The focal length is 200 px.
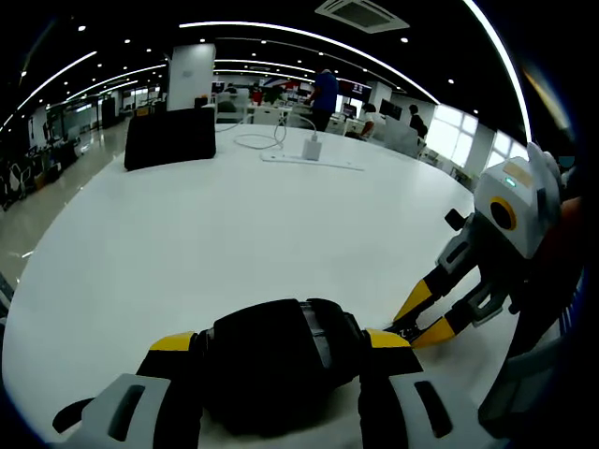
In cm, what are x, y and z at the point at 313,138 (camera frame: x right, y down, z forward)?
(6.1, -25.8, 48.2)

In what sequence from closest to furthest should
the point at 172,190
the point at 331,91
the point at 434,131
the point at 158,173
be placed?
the point at 172,190 → the point at 158,173 → the point at 331,91 → the point at 434,131

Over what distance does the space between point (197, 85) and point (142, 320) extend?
5.412 metres

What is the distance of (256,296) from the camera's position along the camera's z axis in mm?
167

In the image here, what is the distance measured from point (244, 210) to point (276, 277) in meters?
0.115

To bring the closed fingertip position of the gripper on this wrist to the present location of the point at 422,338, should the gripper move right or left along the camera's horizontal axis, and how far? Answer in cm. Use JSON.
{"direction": "right", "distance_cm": 11.0}

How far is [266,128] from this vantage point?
0.781 metres

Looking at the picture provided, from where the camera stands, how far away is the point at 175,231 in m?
0.209

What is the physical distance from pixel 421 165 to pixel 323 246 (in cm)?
109.8

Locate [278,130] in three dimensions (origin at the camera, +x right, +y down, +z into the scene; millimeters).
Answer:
(-50, -454, 769)

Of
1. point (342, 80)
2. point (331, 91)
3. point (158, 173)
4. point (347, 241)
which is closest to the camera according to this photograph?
point (347, 241)

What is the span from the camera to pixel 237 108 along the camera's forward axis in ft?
8.672

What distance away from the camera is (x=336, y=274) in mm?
200

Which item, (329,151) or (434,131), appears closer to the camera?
(329,151)

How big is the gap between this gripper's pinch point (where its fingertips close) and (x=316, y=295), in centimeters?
6.5

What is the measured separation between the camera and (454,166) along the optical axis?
12.128 ft

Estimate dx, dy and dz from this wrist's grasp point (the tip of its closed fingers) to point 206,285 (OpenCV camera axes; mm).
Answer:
(-79, -14, 48)

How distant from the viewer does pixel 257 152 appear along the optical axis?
0.463 m

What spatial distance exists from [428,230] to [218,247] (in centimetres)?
35.6

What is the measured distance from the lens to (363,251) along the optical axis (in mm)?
236

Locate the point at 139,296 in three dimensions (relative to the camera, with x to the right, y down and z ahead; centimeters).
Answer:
(-13.7, 5.5, 13.8)

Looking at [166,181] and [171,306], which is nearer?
[171,306]

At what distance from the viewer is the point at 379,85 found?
15.127ft

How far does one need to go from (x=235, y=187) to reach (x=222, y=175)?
0.187 ft

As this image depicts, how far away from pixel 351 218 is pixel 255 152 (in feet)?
1.022

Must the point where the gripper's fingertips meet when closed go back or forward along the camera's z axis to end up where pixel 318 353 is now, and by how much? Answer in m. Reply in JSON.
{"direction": "back", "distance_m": 0.047}

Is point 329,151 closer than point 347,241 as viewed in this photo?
No
